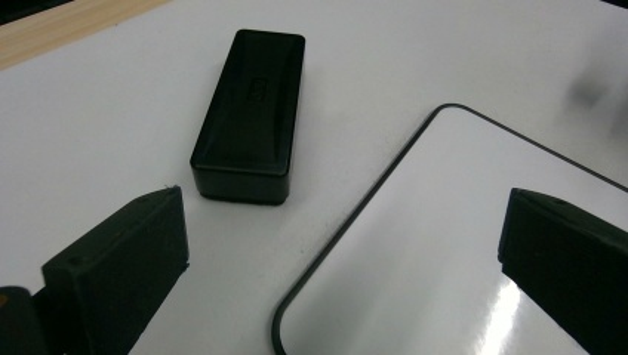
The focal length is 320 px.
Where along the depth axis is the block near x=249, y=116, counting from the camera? 0.178m
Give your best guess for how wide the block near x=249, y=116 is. 0.048m
